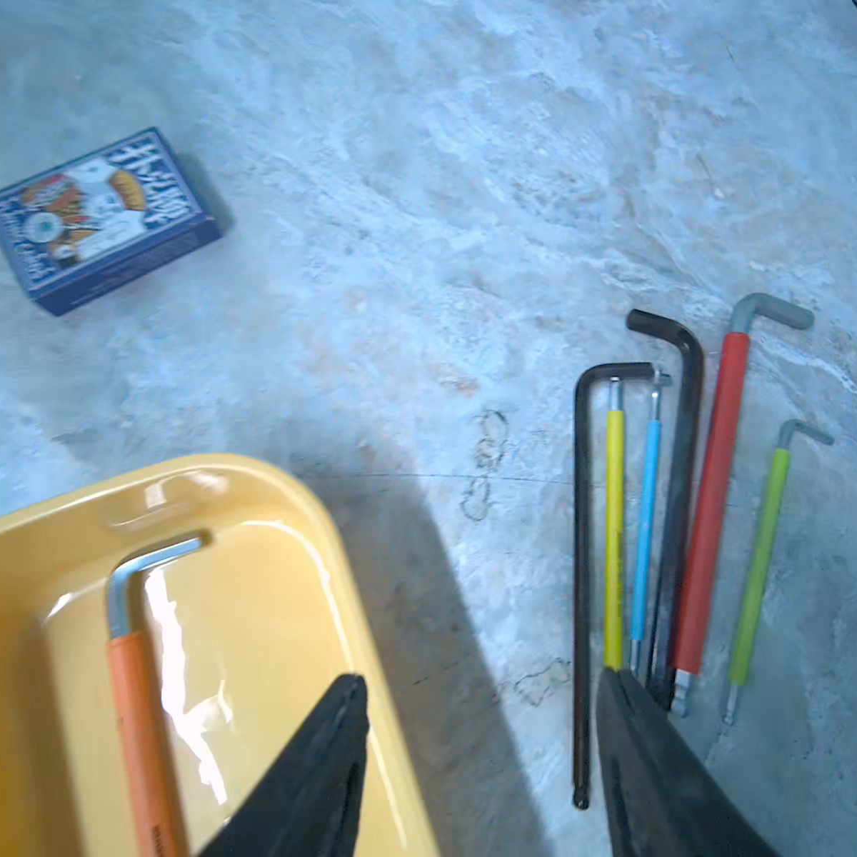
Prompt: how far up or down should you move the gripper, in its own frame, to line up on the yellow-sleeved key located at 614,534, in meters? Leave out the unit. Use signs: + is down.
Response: 0.069

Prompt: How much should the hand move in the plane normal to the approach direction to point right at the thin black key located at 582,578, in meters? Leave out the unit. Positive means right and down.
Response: 0.054, 0.084

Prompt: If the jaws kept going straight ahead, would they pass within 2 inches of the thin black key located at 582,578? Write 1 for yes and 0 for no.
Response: 0

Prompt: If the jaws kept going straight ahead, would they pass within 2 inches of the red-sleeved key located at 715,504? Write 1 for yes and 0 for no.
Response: 0

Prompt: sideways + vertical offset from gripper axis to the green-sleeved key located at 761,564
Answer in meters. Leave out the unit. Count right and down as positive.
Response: 0.150, 0.086

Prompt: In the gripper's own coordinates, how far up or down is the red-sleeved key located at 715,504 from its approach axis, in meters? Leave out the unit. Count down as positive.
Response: 0.061

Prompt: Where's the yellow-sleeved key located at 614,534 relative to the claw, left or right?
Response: right

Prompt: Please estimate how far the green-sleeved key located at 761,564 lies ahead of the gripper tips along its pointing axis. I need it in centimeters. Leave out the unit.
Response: 13.4

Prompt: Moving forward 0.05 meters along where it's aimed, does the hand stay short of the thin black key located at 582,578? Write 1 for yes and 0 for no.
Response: 1

